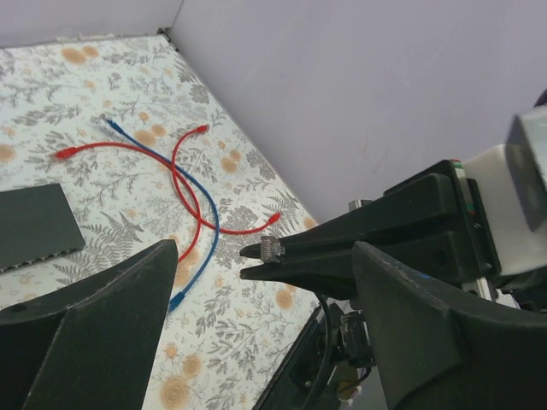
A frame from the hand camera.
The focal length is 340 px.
Q: How far into the scene is the spot at (122,258), counting from the camera?
A) 86.7 cm B) 50.0 cm C) 150.4 cm D) 260.6 cm
A: B
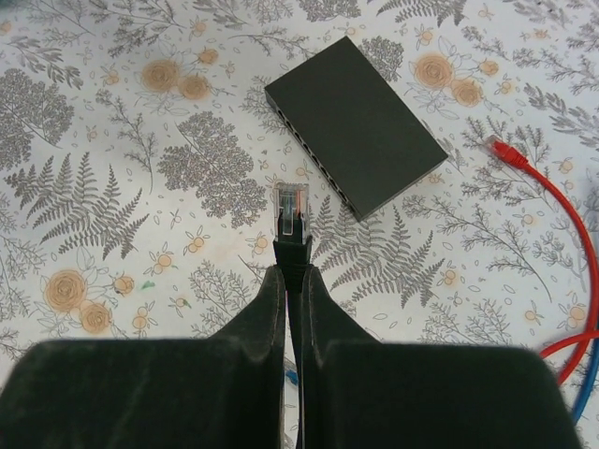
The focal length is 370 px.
Q: How far into the scene is the spot at (21,151), counting from the camera?
A) 17.3 cm B) 37.7 cm
A: B
